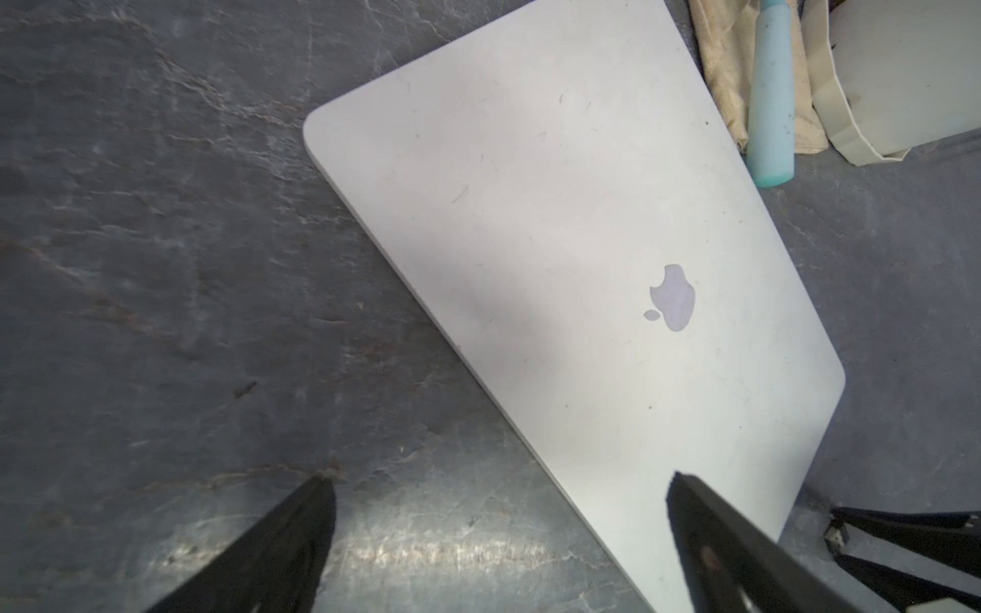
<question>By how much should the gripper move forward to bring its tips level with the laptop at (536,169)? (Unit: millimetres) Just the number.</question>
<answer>103</answer>
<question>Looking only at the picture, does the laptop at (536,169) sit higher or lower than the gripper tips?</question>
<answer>higher</answer>
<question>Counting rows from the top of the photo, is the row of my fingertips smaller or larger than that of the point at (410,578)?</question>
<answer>smaller</answer>
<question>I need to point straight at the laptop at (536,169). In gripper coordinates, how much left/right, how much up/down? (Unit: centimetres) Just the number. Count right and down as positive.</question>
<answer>(1.9, -6.8)</answer>
